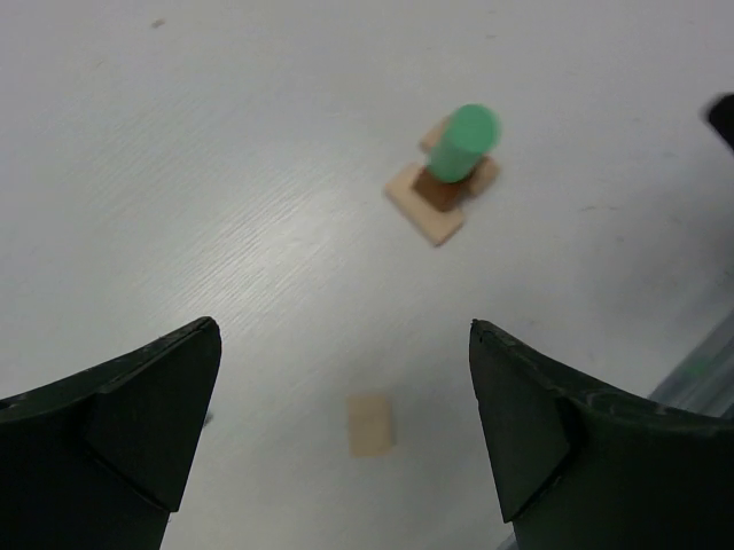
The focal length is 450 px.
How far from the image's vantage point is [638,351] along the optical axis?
13.95 inches

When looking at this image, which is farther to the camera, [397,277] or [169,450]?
[397,277]

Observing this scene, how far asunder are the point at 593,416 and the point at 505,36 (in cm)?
37.9

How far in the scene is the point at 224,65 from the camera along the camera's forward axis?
0.35m

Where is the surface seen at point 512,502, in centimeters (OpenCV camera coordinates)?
(3.7, 5.4, 10.7)

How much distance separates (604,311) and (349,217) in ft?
0.71

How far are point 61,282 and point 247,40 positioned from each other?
0.24 meters

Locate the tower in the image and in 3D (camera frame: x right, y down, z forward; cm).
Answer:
(442,195), at (6.1, -6.1, 32.7)

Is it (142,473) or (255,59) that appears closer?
(142,473)

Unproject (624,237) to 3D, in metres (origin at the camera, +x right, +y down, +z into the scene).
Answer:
(0.215, -0.034, 0.360)

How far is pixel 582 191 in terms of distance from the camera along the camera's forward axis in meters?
0.36

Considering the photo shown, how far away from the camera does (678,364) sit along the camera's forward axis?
35.5 centimetres

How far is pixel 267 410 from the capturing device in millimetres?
338

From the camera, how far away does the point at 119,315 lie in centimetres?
33.6

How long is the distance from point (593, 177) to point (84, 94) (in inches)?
16.07

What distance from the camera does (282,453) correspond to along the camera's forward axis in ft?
1.10

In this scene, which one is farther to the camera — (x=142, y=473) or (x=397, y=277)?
(x=397, y=277)

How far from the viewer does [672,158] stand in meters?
0.37
